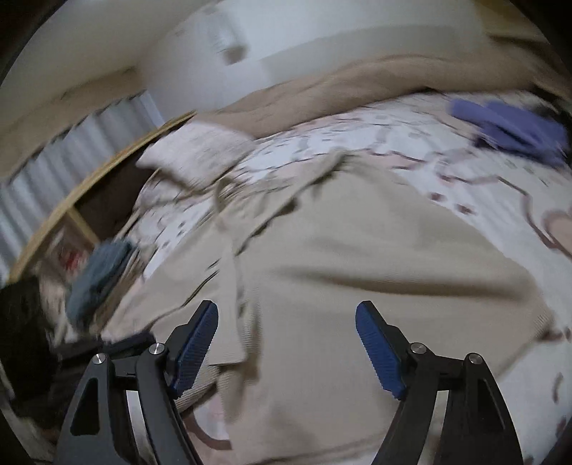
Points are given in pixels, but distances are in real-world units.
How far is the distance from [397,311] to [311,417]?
12.2cm

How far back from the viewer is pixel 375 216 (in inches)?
11.58

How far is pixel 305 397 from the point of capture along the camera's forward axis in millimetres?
155

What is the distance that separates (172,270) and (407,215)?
1.418ft

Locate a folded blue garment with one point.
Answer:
(96, 283)

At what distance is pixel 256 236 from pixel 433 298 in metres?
0.26

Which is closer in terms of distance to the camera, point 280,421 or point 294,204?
point 280,421

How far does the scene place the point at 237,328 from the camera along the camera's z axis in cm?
22.0

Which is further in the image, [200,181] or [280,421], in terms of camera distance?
[200,181]

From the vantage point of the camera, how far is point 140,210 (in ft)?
2.65

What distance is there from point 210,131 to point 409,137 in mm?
731

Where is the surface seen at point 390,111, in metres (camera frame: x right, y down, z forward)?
(0.376, -0.493, 0.642)

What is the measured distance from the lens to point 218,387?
179 millimetres

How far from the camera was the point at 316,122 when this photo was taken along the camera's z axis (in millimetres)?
809

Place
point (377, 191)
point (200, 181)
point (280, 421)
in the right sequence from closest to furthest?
point (280, 421) < point (377, 191) < point (200, 181)

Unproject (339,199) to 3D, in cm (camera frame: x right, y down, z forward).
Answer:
(8.5, -7.7, 35.5)

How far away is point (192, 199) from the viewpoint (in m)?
0.70

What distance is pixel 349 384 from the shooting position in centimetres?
15.1
